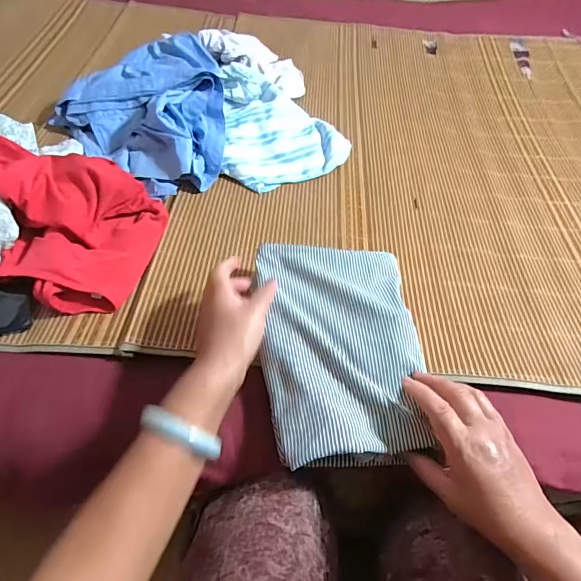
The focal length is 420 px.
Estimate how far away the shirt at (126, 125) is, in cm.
70.5
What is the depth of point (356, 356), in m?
0.454
